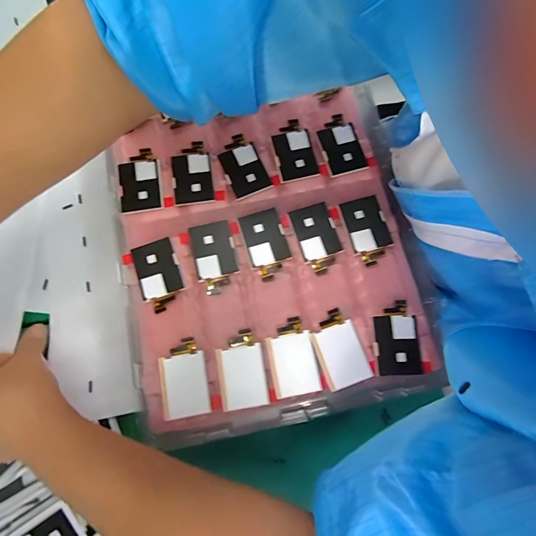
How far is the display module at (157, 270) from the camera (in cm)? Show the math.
Opposite edges: (144, 244), (164, 310)
Real span ≈ 5.7 cm
Span in the image = √((164 − 144)² + (310 − 244)²) = 69 px
Focal length ≈ 330 px
Depth = focal length × real span ÷ span in the image = 330 × 5.7 ÷ 69 = 27.3 cm
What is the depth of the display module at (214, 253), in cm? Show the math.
Opposite edges: (197, 226), (214, 294)
Real span ≈ 5.9 cm
Span in the image = √((214 − 197)² + (294 − 226)²) = 70 px
Depth = focal length × real span ÷ span in the image = 330 × 5.9 ÷ 70 = 27.8 cm
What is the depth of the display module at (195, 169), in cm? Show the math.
Opposite edges: (191, 142), (198, 202)
Real span ≈ 5.4 cm
Span in the image = √((198 − 191)² + (202 − 142)²) = 60 px
Depth = focal length × real span ÷ span in the image = 330 × 5.4 ÷ 60 = 29.7 cm
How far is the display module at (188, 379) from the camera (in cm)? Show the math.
Opposite edges: (181, 339), (192, 416)
Real span ≈ 6.0 cm
Span in the image = √((192 − 181)² + (416 − 339)²) = 78 px
Depth = focal length × real span ÷ span in the image = 330 × 6.0 ÷ 78 = 25.4 cm
